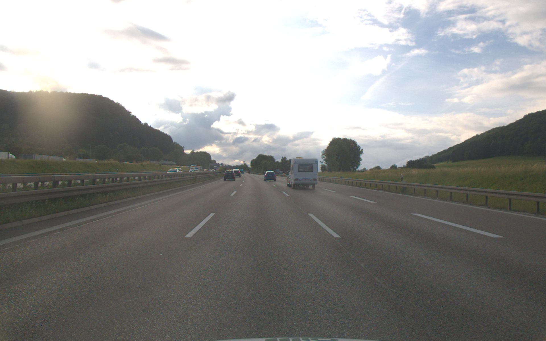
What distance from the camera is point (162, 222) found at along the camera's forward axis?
13.3 metres

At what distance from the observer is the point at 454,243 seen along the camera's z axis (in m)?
9.75

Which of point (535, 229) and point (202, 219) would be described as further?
point (202, 219)

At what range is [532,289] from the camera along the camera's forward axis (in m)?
5.97

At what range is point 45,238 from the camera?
10154mm

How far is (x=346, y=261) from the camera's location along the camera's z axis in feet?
25.5

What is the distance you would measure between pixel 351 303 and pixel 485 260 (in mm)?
3753

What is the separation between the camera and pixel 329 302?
5.39 m

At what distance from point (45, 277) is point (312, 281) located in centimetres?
377

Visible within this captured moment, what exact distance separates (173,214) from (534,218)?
475 inches

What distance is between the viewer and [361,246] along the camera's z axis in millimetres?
9297

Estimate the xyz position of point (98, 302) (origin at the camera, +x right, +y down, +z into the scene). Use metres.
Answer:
(-2.06, 1.48, 5.29)

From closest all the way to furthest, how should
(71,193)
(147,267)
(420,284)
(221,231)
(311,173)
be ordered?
(420,284) → (147,267) → (221,231) → (71,193) → (311,173)

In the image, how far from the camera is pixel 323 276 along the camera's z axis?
6587mm

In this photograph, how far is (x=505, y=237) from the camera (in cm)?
1062

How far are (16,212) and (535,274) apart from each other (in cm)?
1290

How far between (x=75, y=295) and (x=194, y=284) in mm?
1460

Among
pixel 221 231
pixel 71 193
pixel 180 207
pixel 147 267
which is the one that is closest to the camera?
pixel 147 267

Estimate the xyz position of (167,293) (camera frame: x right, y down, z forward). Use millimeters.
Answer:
(-1370, 1490, 5711)

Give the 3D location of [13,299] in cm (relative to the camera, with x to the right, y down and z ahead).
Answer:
(-309, 147, 537)

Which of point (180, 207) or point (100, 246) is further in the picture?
point (180, 207)

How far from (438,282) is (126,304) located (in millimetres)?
4098

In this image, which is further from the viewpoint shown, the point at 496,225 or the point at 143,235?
the point at 496,225
